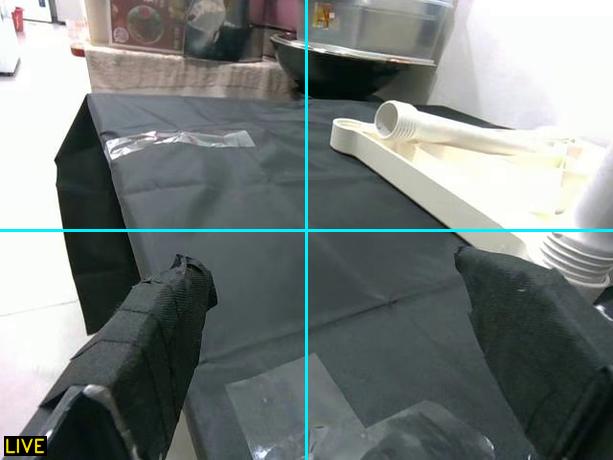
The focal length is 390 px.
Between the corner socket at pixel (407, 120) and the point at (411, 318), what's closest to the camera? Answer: the point at (411, 318)
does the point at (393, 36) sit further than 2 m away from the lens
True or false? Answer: false
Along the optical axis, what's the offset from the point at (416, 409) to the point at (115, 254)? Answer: 0.556 m
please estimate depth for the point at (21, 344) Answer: 0.957 m
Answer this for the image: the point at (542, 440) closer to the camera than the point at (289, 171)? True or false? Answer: true
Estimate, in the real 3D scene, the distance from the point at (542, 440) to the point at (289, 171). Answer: 0.374 m
